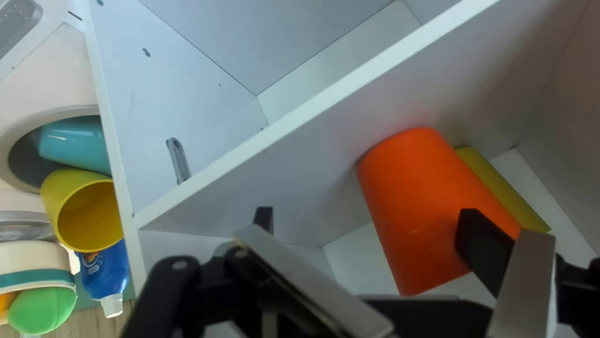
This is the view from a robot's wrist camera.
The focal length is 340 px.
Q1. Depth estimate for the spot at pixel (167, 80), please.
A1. 301 millimetres

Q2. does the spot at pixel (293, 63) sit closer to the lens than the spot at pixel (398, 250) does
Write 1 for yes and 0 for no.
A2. 0

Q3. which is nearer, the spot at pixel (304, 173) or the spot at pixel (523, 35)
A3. the spot at pixel (523, 35)

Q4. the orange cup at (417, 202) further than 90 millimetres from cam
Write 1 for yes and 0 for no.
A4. 1

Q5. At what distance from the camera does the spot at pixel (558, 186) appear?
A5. 309 millimetres

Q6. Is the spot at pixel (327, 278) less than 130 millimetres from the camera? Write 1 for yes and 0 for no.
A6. 1

